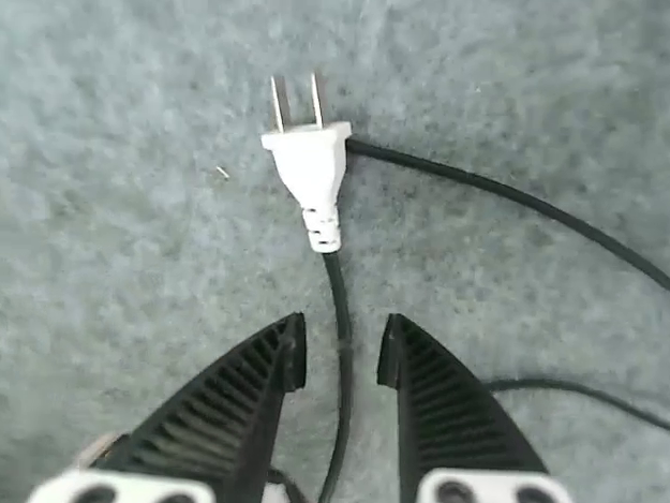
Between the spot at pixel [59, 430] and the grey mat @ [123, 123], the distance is 0.12 m.
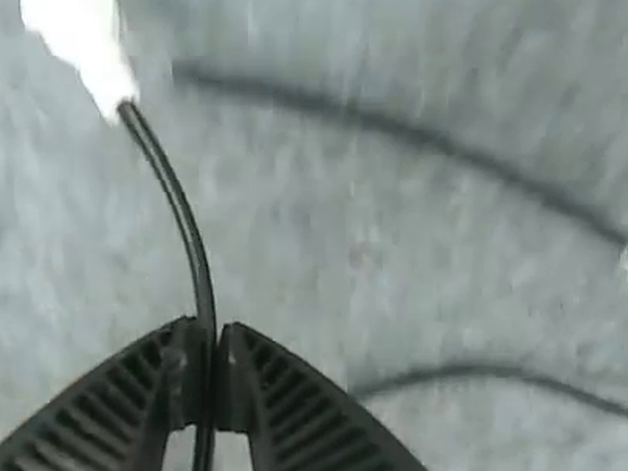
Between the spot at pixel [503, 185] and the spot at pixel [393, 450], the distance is 0.11 m.
